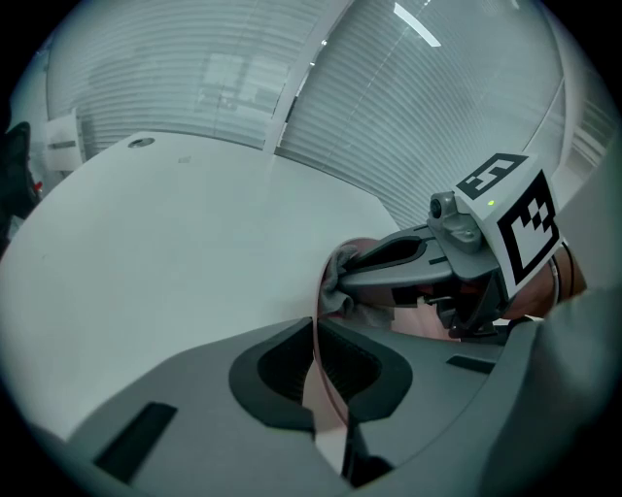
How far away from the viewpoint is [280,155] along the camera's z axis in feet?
1.23

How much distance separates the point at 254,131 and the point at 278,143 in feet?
0.24

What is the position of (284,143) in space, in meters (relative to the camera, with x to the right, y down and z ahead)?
(-0.076, -0.288, 0.350)

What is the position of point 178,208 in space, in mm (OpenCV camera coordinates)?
(-161, -48, 138)

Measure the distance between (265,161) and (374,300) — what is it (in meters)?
0.35

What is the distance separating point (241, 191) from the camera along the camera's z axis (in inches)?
7.98

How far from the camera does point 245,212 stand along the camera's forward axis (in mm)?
182

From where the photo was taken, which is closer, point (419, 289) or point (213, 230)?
point (419, 289)

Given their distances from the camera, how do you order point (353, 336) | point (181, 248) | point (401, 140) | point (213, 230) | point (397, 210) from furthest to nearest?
point (397, 210)
point (401, 140)
point (213, 230)
point (181, 248)
point (353, 336)

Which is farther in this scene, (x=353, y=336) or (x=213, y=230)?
(x=213, y=230)

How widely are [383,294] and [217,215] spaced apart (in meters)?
0.19

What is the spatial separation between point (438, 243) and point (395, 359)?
9.6 centimetres

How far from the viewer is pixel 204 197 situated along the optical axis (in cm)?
16.5

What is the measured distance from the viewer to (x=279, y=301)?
0.435ft

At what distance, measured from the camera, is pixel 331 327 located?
0.09 meters

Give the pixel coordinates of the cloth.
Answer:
[332, 299]

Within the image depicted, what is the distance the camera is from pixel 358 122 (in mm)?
321

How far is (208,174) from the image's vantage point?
0.20 m
